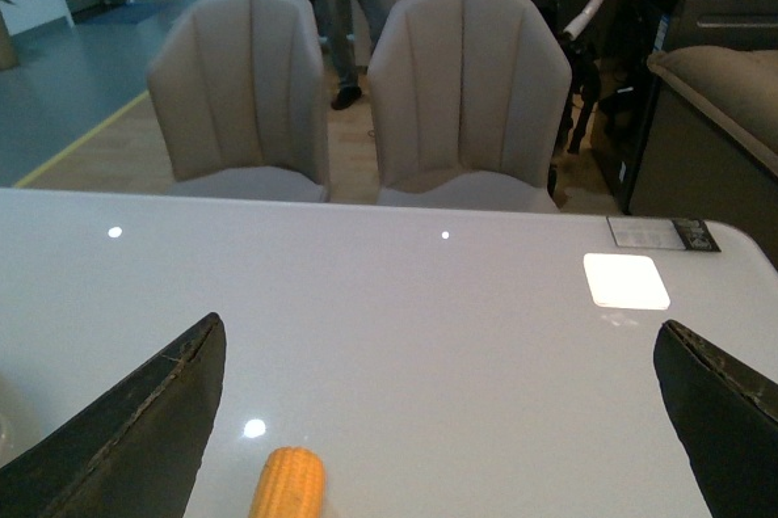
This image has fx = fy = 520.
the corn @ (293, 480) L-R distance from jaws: Left 3.3 inches.
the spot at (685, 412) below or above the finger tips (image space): Below.
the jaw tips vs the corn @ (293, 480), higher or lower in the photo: Higher.
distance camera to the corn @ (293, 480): 14.9 inches.
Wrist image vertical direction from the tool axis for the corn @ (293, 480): Down.
